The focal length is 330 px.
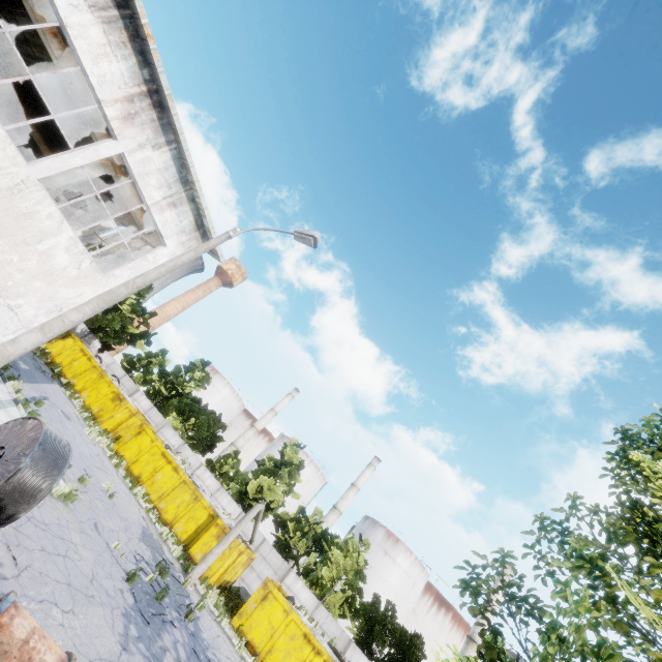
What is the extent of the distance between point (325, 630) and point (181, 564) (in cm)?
1188

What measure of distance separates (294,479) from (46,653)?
2993 cm

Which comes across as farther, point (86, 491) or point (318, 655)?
point (318, 655)

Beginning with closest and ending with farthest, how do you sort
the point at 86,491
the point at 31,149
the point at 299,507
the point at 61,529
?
the point at 61,529
the point at 86,491
the point at 31,149
the point at 299,507

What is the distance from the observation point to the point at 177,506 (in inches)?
823

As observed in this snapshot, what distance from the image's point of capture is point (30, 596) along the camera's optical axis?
6781mm

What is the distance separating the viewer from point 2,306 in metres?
10.7

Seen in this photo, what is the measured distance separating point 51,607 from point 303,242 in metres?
10.6

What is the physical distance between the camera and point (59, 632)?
674 centimetres

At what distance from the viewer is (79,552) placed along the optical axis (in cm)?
964

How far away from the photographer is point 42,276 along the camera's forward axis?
36.3 ft

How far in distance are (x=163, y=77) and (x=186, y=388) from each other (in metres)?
33.1

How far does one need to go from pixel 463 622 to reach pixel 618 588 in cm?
9733

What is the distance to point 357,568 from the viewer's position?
25688mm

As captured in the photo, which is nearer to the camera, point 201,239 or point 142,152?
point 142,152

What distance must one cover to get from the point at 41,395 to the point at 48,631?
16.1 meters

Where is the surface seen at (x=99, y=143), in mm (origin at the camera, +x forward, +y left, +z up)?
(10570, 7383, 5995)

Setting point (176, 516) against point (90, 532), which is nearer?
point (90, 532)

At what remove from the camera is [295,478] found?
1208 inches

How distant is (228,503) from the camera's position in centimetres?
2767

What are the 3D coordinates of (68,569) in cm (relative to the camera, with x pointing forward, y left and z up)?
(860, 681, -620)

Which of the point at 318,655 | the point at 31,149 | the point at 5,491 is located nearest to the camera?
the point at 5,491

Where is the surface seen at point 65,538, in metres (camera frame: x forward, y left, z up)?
(9.59, 7.68, -6.01)
